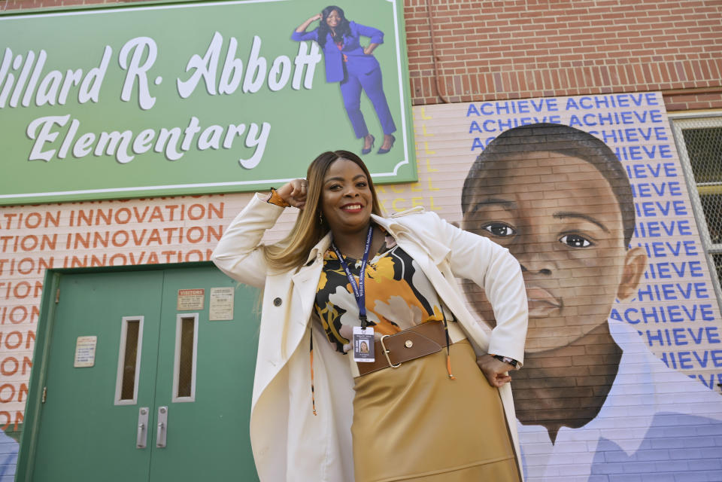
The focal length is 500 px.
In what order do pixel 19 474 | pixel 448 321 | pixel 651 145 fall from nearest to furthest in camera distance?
pixel 448 321, pixel 19 474, pixel 651 145

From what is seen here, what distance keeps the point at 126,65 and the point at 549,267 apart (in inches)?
179

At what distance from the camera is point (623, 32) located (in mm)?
5238

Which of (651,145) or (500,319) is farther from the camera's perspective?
(651,145)

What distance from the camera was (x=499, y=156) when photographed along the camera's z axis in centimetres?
483

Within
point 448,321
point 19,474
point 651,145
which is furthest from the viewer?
point 651,145

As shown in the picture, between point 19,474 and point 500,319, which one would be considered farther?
point 19,474

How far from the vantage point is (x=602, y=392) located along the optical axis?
167 inches

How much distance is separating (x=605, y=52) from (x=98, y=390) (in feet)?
19.0

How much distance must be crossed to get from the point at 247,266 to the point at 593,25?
187 inches

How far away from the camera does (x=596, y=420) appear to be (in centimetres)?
419

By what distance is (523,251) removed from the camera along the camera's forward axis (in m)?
4.57

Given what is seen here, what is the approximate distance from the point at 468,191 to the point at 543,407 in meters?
1.98

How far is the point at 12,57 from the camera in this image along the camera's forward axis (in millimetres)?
5148

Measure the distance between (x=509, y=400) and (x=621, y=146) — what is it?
371 cm

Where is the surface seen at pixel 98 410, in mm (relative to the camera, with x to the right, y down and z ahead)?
(-2206, 1423, 4234)

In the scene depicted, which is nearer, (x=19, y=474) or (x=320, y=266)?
(x=320, y=266)

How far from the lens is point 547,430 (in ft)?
13.6

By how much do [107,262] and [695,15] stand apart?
637 cm

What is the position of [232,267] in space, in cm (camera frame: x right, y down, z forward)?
(-60, 13, 238)

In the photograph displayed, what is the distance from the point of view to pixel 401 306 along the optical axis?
200cm

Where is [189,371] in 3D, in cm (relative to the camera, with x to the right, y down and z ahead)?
(-148, 112, 435)

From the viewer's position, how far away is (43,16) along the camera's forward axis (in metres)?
5.27
